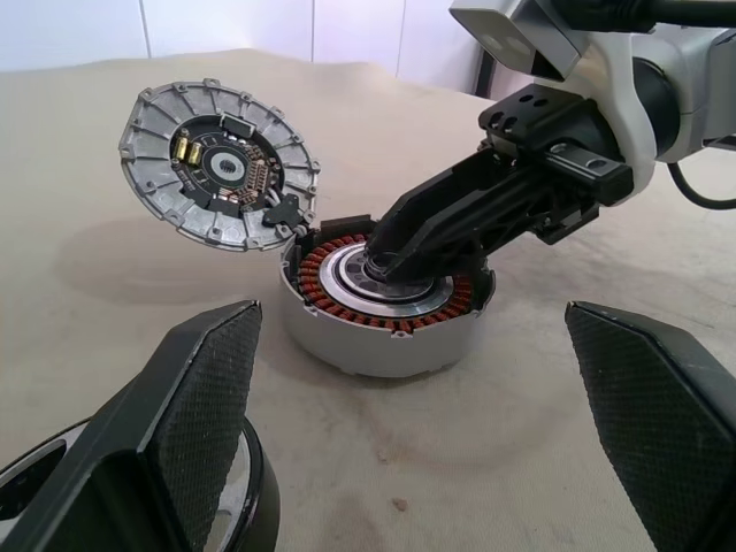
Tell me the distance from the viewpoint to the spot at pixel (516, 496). 13.9 cm, roughly.
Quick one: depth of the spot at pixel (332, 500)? Depth: 13.4 cm.
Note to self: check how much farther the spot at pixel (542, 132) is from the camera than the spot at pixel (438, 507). The spot at pixel (542, 132) is 2.3 cm farther back.
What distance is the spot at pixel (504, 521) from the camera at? Somewhere near 13.3 cm.
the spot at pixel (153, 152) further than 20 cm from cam No.
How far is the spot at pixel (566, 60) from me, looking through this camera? It's 14.8 cm away.
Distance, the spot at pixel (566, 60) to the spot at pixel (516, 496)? Looks like 14.2 cm.
